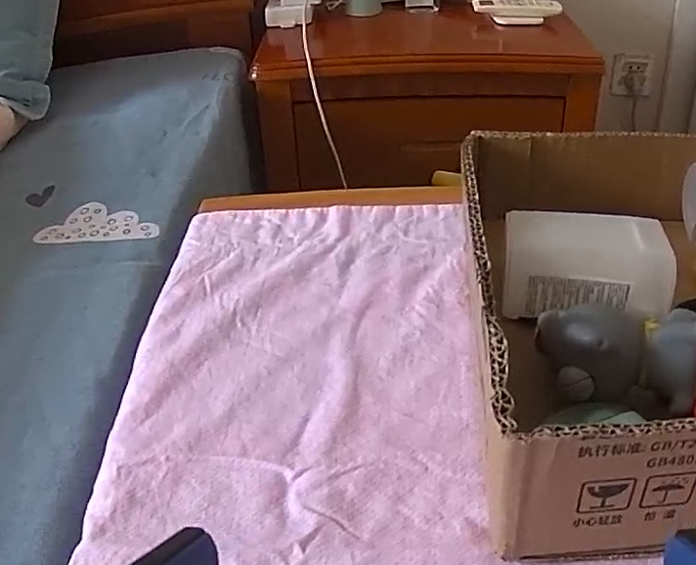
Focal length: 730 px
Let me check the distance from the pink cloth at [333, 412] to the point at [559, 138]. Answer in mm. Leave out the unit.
213
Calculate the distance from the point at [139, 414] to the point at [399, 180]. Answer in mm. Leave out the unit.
732
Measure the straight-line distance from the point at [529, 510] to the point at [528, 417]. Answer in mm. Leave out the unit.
65
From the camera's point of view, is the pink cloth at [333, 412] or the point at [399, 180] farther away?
point at [399, 180]
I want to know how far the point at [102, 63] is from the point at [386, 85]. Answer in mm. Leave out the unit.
459
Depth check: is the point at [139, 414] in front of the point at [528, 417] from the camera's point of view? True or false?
false
